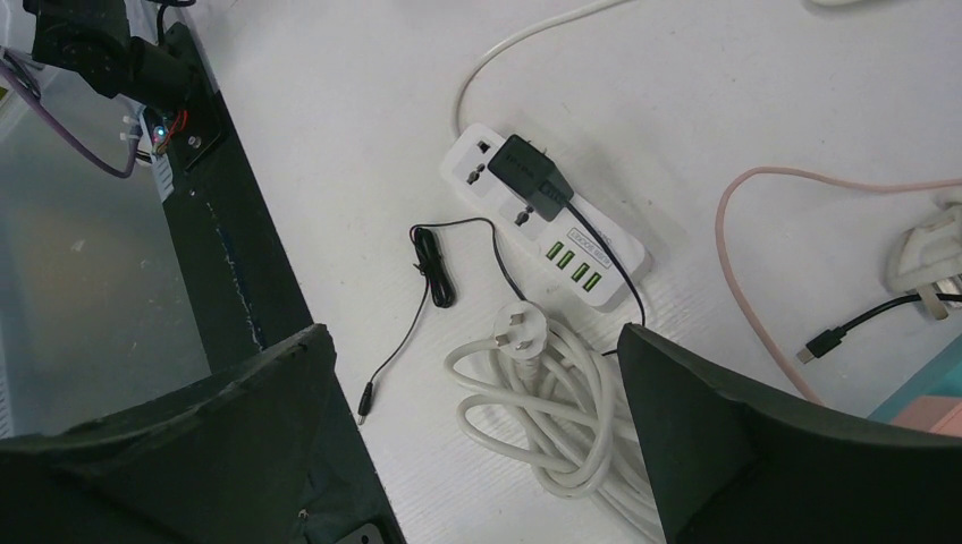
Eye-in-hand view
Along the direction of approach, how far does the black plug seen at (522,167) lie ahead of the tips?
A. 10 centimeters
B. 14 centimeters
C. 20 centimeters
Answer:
B. 14 centimeters
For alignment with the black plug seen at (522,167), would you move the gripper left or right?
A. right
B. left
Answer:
A. right
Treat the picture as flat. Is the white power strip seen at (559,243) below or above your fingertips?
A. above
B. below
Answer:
A. above
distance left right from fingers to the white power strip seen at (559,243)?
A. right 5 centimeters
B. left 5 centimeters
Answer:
A. right 5 centimeters
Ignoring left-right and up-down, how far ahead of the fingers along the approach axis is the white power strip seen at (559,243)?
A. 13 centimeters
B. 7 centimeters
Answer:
A. 13 centimeters
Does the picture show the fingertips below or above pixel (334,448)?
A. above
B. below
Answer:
A. above
